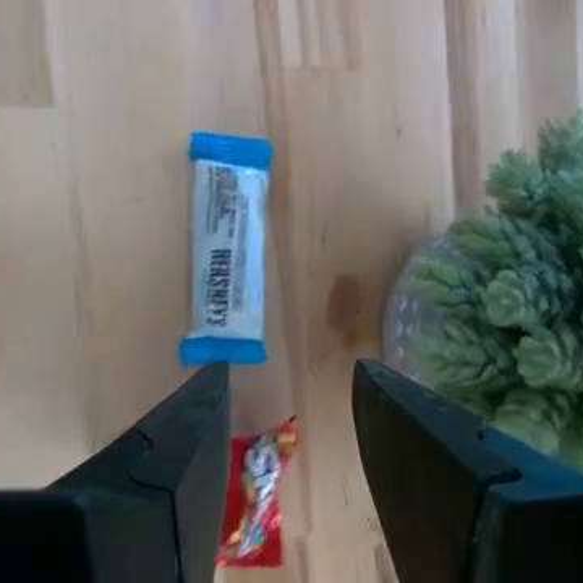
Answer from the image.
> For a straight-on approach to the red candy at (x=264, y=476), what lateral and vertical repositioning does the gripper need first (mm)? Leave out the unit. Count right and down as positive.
[-5, +84]
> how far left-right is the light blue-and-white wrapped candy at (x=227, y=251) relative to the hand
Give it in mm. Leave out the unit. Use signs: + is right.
-19
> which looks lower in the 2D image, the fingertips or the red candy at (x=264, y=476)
the red candy at (x=264, y=476)
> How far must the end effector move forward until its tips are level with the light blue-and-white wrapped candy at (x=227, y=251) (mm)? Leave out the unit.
98
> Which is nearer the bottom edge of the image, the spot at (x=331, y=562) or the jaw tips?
the spot at (x=331, y=562)
